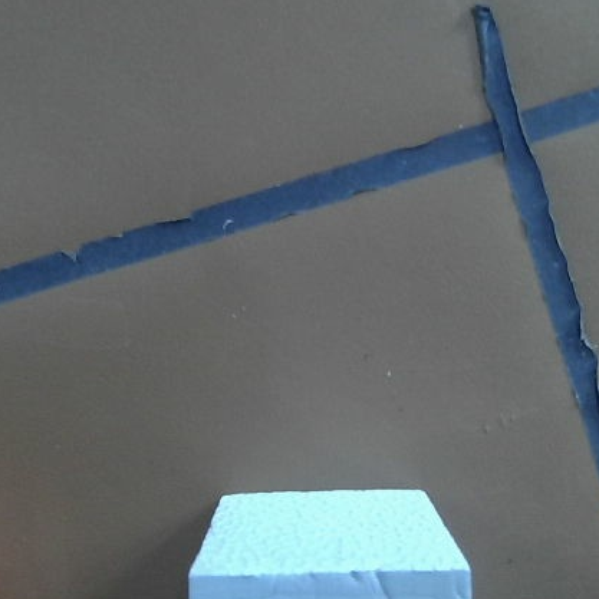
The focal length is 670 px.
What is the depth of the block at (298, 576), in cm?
13.7
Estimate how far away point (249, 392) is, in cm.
19.6
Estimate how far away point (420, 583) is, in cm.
13.7
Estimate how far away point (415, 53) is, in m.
0.195
